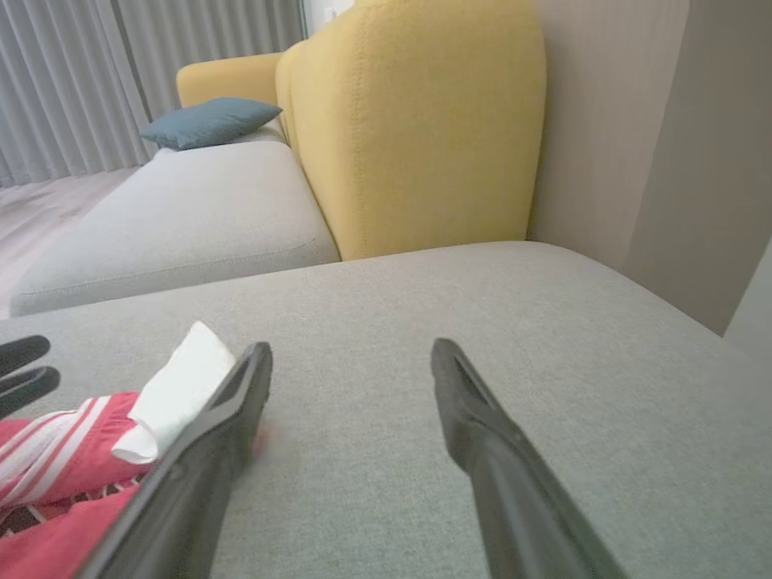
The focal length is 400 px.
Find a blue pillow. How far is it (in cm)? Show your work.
Position in the image: (211, 123)
Endpoints: (152, 141), (272, 105)
Span in the image = √((272 - 152)² + (141 - 105)²) = 125 px
Real span ≈ 53.7 cm
Distance = focal length × real span / span in the image = 400 × 53.7 / 125 = 171.8 cm
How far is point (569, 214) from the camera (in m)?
0.58
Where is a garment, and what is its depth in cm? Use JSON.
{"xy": [7, 513], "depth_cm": 21.6}
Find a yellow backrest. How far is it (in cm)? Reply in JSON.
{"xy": [411, 85], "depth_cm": 51.3}
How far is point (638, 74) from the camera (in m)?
0.43
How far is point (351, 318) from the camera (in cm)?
37.7
